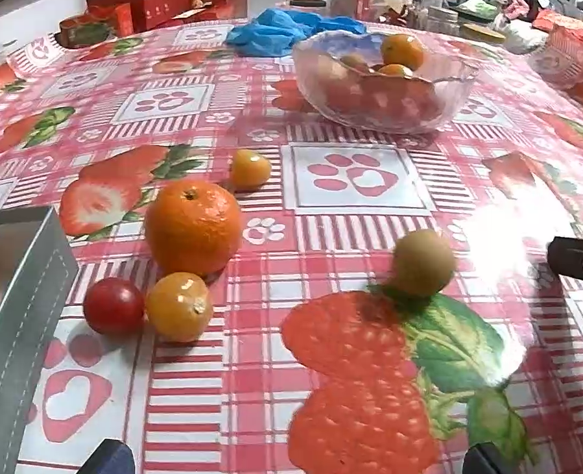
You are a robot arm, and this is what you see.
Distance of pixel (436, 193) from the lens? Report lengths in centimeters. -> 21.0 cm
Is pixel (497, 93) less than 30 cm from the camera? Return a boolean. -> false
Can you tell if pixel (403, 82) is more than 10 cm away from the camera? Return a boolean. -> true
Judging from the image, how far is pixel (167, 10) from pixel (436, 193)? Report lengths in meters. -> 2.462 m
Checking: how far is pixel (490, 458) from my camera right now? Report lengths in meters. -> 0.083 m
